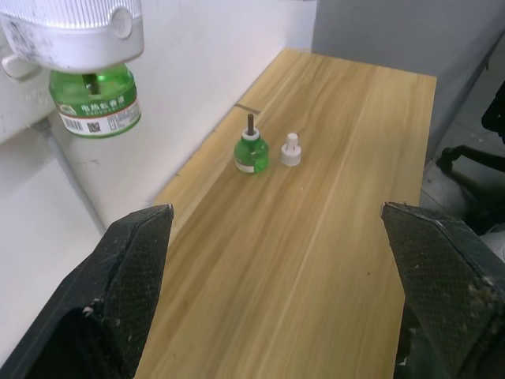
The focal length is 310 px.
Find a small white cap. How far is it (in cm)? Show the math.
Pixel: (291, 151)
Edges: (281, 149), (301, 149)
Apparent size = 301 - 281 = 20 px
True size: about 2.5 cm
Depth = focal length * true size / apparent size = 310 * 2.5 / 20 = 38.8 cm
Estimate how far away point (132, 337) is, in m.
0.067
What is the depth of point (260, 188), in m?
0.388
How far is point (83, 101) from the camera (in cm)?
15.5
